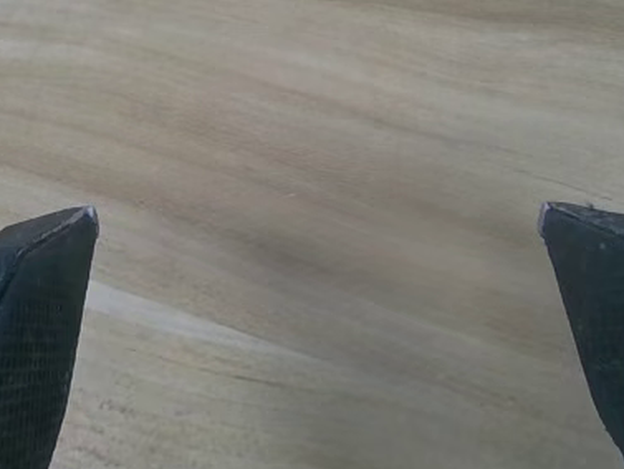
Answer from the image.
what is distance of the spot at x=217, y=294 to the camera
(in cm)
Approximately 15.2cm
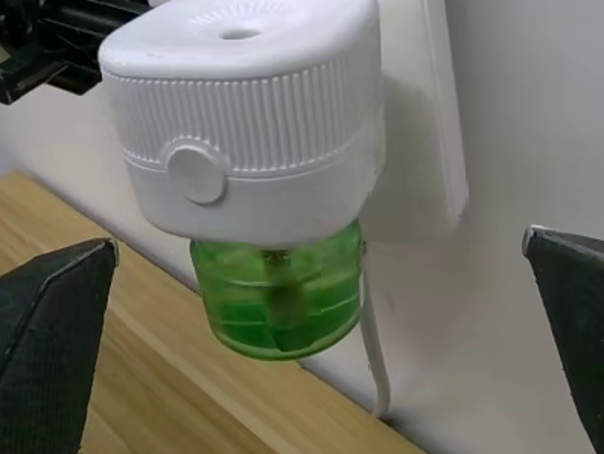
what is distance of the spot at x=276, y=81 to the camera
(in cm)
Approximately 9.6cm
